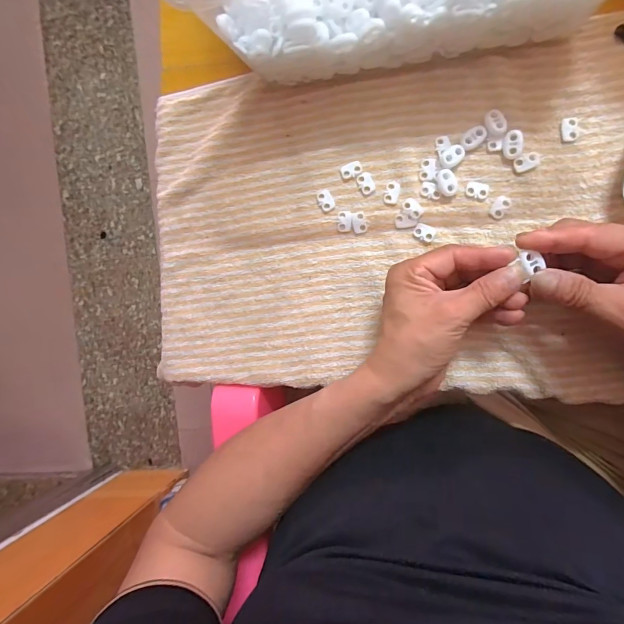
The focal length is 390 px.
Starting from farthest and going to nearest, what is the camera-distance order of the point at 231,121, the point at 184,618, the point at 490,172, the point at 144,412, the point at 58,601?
the point at 144,412 > the point at 58,601 > the point at 231,121 > the point at 490,172 > the point at 184,618

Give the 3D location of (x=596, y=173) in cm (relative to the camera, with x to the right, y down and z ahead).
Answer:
(22.9, -11.1, 30.1)

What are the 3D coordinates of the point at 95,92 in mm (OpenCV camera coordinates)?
(-537, -544, 991)

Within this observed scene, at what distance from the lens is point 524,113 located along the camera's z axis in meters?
0.308

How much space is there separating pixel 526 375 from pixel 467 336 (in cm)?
5.7

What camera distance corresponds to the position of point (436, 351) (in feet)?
0.843

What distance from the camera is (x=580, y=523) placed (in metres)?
0.265

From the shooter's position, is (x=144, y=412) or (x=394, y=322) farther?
(x=144, y=412)

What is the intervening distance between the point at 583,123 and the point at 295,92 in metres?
0.243

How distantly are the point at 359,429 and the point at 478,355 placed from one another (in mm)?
124

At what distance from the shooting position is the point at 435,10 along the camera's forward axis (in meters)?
0.258

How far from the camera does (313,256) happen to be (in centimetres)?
35.4

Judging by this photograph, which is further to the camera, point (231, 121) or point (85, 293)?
point (85, 293)

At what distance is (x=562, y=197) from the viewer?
30.9 cm

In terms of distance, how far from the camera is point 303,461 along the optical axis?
30.0 cm

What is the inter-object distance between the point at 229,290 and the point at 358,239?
0.131 metres

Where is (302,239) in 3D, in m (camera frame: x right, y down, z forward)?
(-0.009, -0.066, 0.357)

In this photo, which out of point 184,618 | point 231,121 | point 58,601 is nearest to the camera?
point 184,618

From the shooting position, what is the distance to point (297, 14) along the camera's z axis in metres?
0.278

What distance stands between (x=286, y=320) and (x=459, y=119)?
23.0cm

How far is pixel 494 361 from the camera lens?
323mm

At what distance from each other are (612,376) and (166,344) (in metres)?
0.397
